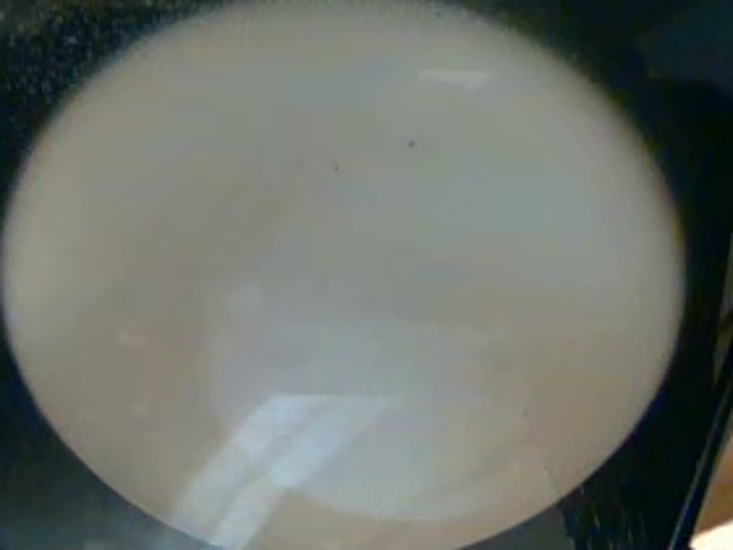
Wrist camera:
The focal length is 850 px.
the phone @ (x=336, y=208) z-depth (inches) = 2.6
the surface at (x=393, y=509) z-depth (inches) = 3.2
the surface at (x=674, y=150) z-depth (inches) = 2.5
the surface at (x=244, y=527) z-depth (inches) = 3.3
